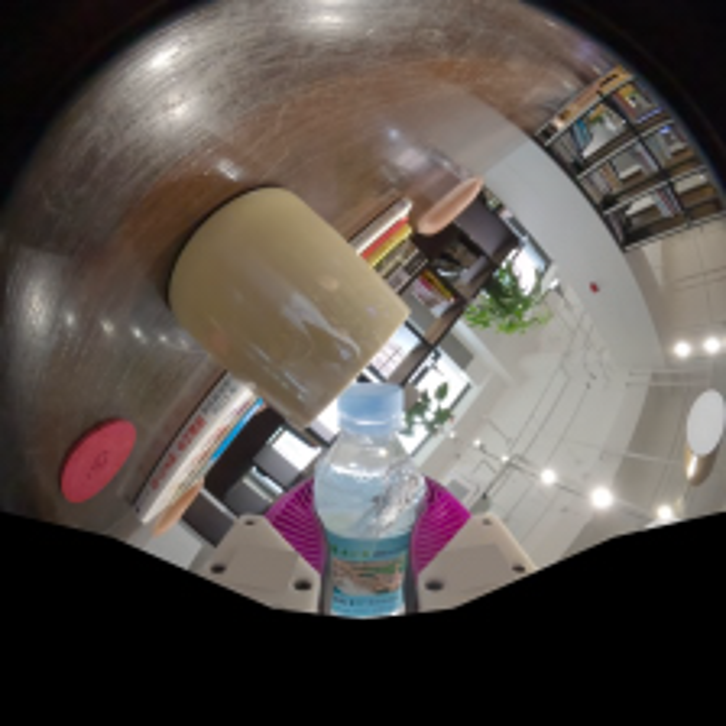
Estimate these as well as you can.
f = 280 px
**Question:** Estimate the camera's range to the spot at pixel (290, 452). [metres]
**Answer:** 5.52 metres

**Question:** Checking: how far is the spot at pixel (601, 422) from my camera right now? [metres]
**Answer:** 2.84 metres

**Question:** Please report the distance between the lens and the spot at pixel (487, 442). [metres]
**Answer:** 5.26 metres

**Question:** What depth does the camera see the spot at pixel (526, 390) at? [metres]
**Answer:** 5.23 metres

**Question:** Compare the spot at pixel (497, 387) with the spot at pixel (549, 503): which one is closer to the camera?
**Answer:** The spot at pixel (549, 503)

